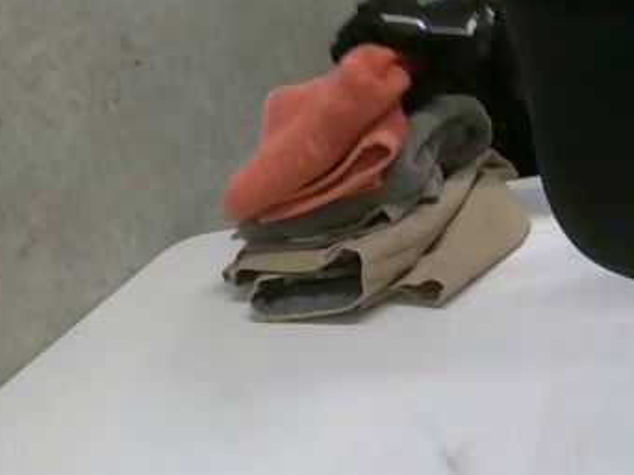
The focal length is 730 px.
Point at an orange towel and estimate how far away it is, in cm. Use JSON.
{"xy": [334, 127], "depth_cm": 59.6}
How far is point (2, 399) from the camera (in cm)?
72.2
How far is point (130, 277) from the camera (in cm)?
93.3
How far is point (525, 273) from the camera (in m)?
0.551
